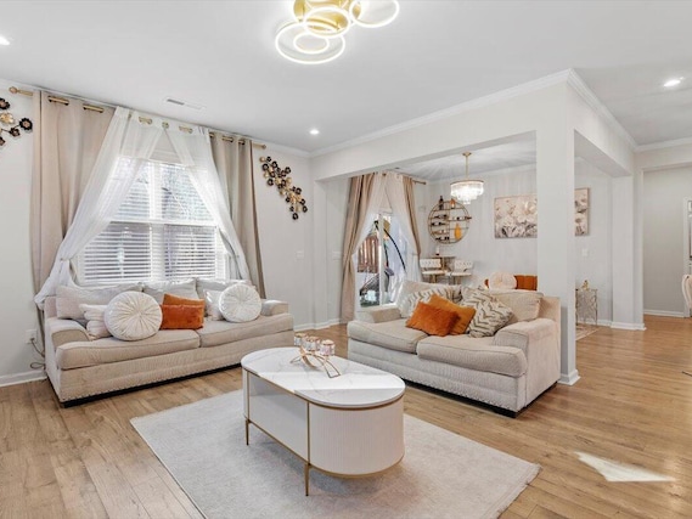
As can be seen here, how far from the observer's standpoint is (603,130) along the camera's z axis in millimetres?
4360

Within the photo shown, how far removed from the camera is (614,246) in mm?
5890

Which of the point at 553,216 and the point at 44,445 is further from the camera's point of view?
the point at 553,216

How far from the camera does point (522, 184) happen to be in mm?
6851

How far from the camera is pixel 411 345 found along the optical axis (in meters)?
3.30

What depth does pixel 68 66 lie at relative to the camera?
3.05m

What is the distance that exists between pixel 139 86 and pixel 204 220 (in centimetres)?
171

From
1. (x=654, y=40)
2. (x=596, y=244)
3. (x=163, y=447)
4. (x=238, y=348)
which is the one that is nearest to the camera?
(x=163, y=447)

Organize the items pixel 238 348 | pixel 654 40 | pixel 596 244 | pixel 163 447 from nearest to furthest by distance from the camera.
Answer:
1. pixel 163 447
2. pixel 654 40
3. pixel 238 348
4. pixel 596 244

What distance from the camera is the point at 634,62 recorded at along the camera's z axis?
3173 millimetres

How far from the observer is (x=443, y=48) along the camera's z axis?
2894 mm

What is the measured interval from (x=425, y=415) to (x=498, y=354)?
0.71 meters

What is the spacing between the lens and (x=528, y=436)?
2461mm

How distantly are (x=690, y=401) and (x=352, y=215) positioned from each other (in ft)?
15.2

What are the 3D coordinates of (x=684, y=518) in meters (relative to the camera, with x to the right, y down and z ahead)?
(1.52, 1.16, 1.71)

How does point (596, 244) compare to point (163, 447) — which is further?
point (596, 244)

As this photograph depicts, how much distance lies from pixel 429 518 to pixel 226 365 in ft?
8.71

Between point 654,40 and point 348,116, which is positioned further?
point 348,116

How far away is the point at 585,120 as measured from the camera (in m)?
3.78

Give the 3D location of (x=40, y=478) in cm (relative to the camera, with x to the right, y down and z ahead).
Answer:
(-166, 119, 194)

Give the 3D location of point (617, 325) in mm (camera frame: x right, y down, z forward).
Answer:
(4178, 1014, 5843)

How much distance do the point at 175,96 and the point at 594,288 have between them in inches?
263

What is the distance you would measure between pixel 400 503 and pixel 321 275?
429cm
